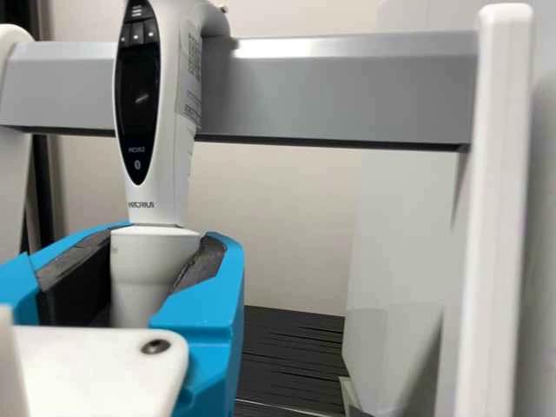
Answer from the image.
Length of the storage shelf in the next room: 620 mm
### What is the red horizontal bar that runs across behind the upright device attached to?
The bar is grey, not red; it joins white uprights.

### Need depth of the spot at pixel (546, 125) from the camera. (in cm) No need to be exact. Don't use digits.
seventeen centimetres

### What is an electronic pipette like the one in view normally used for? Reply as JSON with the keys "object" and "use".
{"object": "electronic pipette", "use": "drawing up and dispensing measured amounts of liquid"}

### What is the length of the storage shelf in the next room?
620 mm

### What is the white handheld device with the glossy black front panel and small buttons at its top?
An electronic pipette

